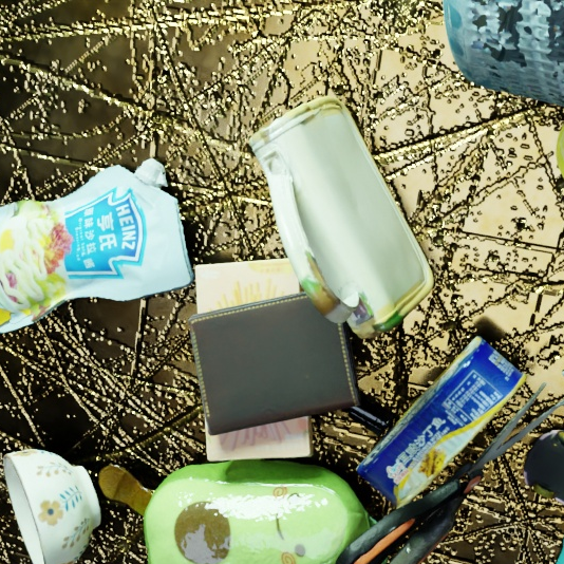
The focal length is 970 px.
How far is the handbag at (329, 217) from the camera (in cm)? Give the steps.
Opposite edges: (282, 115), (392, 328)
True size ≈ 16.6 cm
Apparent size = sqrt((392 - 282)^2 + (328 - 115)^2) = 240 px
Distance from the camera = focal length * true size / apparent size = 970 * 16.6 / 240 = 67.1 cm
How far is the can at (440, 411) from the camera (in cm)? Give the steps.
Opposite edges: (504, 357), (379, 492)
True size ≈ 14.2 cm
Apparent size = sqrt((504 - 379)^2 + (492 - 357)^2) = 184 px
Distance from the camera = focal length * true size / apparent size = 970 * 14.2 / 184 = 74.9 cm
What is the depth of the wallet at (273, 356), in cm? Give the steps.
Opposite edges: (197, 375), (349, 346)
True size ≈ 11.9 cm
Apparent size = sqrt((349 - 197)^2 + (375 - 346)^2) = 155 px
Distance from the camera = focal length * true size / apparent size = 970 * 11.9 / 155 = 74.5 cm
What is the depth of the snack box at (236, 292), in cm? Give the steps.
Opposite edges: (246, 261), (259, 459)
True size ≈ 15.7 cm
Apparent size = sqrt((259 - 246)^2 + (459 - 261)^2) = 198 px
Distance from the camera = focal length * true size / apparent size = 970 * 15.7 / 198 = 76.9 cm
